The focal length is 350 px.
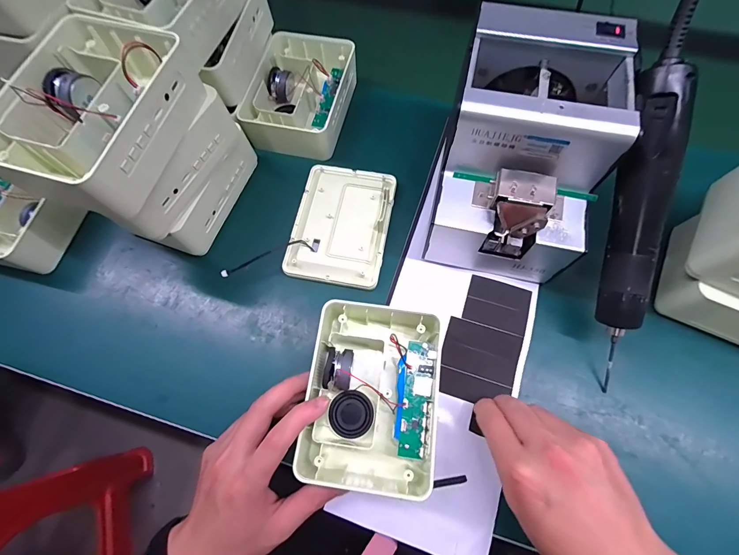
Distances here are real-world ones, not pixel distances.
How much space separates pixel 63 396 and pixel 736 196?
144.1 cm

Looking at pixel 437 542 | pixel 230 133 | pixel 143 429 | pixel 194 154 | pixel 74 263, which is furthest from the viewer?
pixel 143 429

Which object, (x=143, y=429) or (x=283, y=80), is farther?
(x=143, y=429)

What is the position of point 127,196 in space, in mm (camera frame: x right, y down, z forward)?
(-176, -59, 252)

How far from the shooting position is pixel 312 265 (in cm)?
35.7

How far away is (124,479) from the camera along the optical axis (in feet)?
2.87

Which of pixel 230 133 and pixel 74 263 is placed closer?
pixel 230 133

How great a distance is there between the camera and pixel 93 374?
0.34 metres

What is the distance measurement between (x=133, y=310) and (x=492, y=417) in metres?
0.36

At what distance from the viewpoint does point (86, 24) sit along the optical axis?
276 millimetres

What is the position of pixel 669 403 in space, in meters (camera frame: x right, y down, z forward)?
(0.269, 0.113, 0.312)

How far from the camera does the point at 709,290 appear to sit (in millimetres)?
289

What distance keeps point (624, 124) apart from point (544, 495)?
0.25 metres

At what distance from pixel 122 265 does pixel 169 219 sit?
0.12 metres

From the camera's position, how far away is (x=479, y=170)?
0.30 meters

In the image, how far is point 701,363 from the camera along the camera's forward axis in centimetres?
32.0

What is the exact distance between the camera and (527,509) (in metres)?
0.22

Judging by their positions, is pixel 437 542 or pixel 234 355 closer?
pixel 437 542

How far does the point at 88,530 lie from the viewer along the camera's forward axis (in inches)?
39.89

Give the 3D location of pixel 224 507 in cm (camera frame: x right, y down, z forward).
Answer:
(-10.5, 16.6, 25.2)

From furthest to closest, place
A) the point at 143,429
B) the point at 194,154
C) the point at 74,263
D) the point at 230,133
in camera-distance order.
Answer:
the point at 143,429, the point at 74,263, the point at 230,133, the point at 194,154

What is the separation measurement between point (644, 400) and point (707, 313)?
93mm
